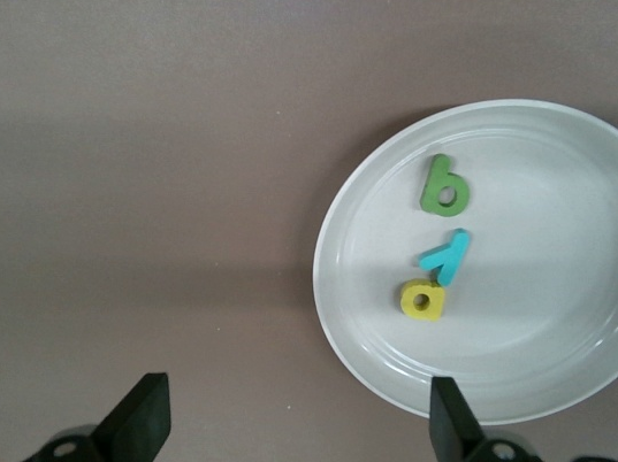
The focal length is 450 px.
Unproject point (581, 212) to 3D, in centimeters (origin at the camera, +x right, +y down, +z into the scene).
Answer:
(15.3, -1.1, 24.0)

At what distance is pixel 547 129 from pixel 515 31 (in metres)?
0.05

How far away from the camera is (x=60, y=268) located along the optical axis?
303 mm

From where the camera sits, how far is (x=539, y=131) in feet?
0.72

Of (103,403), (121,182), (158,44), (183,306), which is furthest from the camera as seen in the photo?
(103,403)

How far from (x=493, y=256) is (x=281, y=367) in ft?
0.52

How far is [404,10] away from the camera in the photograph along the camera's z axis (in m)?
0.22

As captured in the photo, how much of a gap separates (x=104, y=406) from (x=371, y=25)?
323 millimetres

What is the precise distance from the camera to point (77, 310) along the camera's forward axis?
0.31 m

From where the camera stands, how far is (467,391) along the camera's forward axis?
0.28 metres

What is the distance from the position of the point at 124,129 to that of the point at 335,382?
21.1 cm

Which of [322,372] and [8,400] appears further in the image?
[8,400]

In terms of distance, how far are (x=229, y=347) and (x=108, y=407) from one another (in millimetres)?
114

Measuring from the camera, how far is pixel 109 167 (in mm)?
274

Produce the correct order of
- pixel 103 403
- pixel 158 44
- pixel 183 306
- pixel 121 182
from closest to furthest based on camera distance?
pixel 158 44 → pixel 121 182 → pixel 183 306 → pixel 103 403

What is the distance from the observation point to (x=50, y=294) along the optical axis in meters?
0.31

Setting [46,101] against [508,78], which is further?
[46,101]

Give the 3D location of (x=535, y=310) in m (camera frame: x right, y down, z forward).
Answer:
(0.139, 0.049, 0.265)

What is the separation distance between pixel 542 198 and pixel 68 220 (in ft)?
0.94

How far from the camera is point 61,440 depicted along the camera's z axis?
0.11 metres

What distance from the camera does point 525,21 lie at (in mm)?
217

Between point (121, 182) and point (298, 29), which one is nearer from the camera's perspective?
point (298, 29)

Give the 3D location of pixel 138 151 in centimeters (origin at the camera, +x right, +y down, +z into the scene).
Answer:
(-10.1, -4.7, 26.8)
